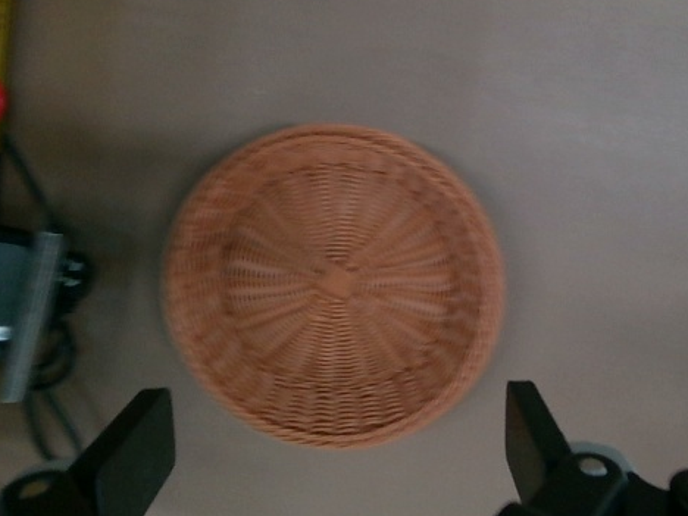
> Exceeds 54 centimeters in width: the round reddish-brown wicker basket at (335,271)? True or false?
False
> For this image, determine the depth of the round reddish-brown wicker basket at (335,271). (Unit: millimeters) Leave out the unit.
531
